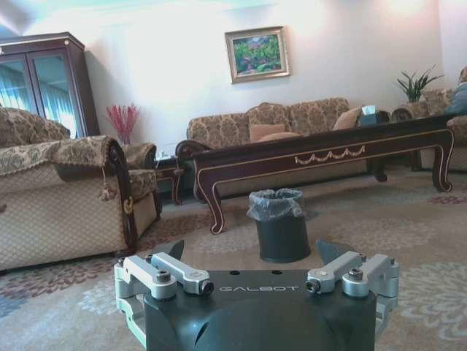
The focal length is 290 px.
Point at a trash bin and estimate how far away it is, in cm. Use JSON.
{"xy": [278, 213], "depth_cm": 114.8}
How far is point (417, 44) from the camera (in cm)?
390.8
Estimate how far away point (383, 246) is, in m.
1.174
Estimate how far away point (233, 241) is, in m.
1.565
